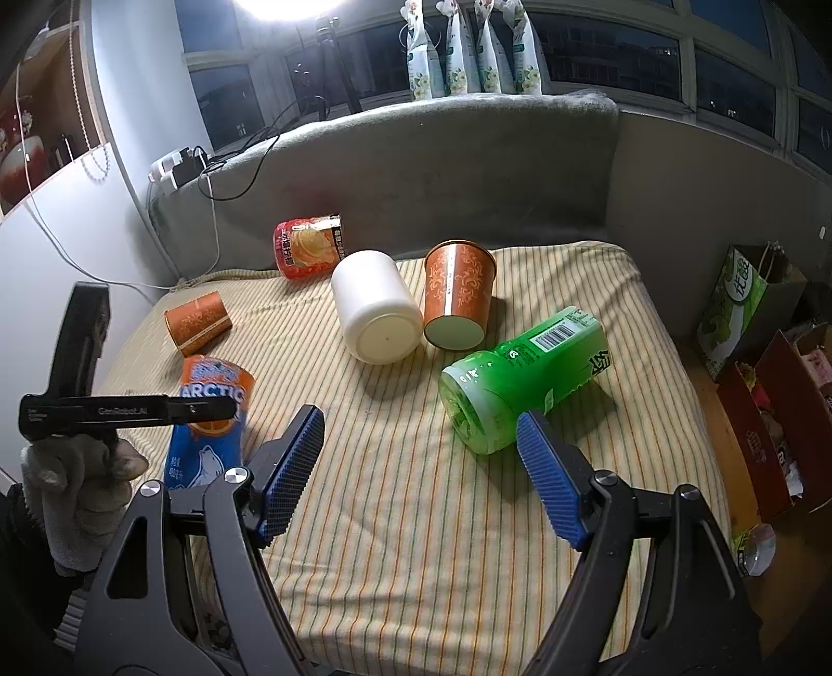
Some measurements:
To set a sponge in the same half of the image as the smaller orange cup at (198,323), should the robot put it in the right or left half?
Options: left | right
left
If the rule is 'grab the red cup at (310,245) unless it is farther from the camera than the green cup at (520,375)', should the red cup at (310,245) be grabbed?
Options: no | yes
no
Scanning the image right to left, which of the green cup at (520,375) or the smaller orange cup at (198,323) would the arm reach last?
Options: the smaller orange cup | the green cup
the smaller orange cup
